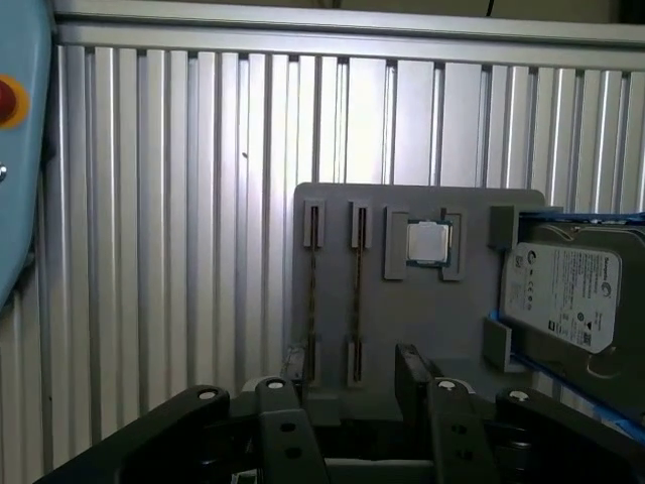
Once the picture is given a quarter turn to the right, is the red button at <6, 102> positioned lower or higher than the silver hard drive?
Higher.
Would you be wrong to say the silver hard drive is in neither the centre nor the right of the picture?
Yes.
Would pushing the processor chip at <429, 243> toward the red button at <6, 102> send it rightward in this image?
No.
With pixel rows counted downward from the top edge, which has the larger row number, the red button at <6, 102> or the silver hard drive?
The silver hard drive.
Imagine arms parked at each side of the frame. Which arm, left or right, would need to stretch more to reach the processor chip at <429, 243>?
Left.
